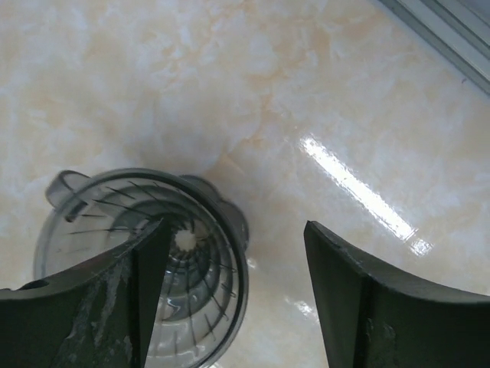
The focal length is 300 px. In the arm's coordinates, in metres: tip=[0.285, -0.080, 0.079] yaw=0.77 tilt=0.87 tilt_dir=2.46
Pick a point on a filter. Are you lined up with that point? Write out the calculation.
Filter: at (102, 210)
Going straight down, the gripper lands at: (237, 227)
Gap right in the picture: about -0.072 m
Gap up in the picture: about 0.007 m
Picture right, in the arm's axes = (cos(yaw), sin(yaw)) = (cos(0.77), sin(0.77)) = (0.718, 0.696)
Picture up, in the arm's axes = (-sin(yaw), cos(yaw)) = (-0.696, 0.718)
Move = gap right * picture right + gap up * picture up = -0.072 * (0.718, 0.696) + 0.007 * (-0.696, 0.718) = (-0.057, -0.045) m
Target = tip + move = (0.285, -0.080) + (-0.057, -0.045) = (0.228, -0.125) m
Length of the move = sqrt((-0.057)^2 + (-0.045)^2) = 0.073 m
Lined up (within 0.02 m)? 0.073 >= 0.02, so no
